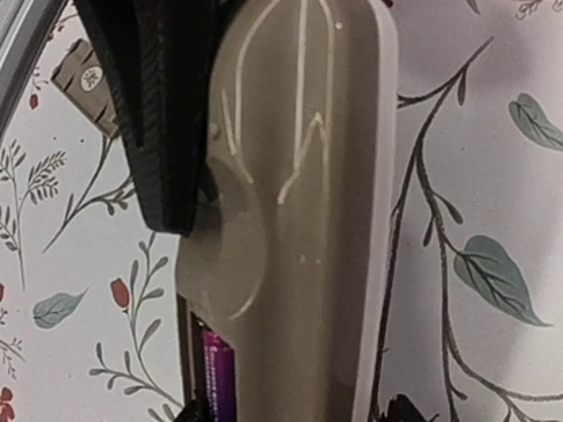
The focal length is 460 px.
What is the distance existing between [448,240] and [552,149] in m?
0.040

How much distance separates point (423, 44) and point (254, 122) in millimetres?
94

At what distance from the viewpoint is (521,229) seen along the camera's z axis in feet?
0.373

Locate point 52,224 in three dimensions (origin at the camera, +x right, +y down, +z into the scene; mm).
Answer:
(-91, 6, 169)

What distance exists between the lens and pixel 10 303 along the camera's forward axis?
0.558 ft

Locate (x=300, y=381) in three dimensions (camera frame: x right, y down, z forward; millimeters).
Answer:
(3, 26, 67)

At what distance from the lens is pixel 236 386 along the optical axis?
7.3 cm

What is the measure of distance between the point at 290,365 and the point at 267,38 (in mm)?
47

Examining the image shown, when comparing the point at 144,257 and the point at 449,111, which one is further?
the point at 144,257

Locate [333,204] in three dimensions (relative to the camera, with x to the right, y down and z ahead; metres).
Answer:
(0.007, -0.001, 0.060)

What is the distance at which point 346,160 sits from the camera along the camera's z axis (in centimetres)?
5.9

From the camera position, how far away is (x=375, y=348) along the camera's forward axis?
0.235ft

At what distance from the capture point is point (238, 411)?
0.243ft

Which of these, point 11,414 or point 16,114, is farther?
point 16,114

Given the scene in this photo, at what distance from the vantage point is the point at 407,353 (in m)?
0.118

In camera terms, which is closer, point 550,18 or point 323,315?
point 323,315

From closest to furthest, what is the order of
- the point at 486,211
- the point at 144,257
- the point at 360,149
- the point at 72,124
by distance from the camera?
the point at 360,149
the point at 486,211
the point at 144,257
the point at 72,124

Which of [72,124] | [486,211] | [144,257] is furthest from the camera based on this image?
[72,124]

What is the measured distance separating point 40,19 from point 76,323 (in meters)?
0.162

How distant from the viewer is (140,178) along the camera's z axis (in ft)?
0.260

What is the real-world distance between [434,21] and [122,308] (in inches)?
5.53

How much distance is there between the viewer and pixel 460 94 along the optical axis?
0.126 metres

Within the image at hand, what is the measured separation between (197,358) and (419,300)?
61 millimetres
